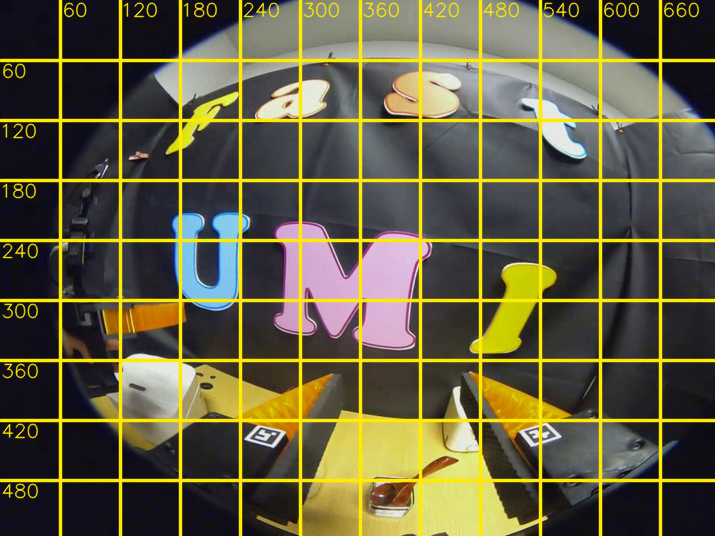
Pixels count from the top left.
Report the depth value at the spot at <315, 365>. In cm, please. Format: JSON {"value_cm": 60.0}
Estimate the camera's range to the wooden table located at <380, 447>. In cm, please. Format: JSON {"value_cm": 45.2}
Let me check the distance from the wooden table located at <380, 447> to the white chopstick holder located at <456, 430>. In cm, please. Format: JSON {"value_cm": 20.8}
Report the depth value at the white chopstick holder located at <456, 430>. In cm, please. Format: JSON {"value_cm": 39.8}
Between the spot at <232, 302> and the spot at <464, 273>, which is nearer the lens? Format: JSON {"value": "spot at <464, 273>"}
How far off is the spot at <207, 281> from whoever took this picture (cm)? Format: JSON {"value_cm": 58.2}
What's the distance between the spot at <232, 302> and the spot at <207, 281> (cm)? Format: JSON {"value_cm": 10.5}
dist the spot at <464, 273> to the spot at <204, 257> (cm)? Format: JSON {"value_cm": 68.1}
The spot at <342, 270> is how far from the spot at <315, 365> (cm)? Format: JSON {"value_cm": 31.5}
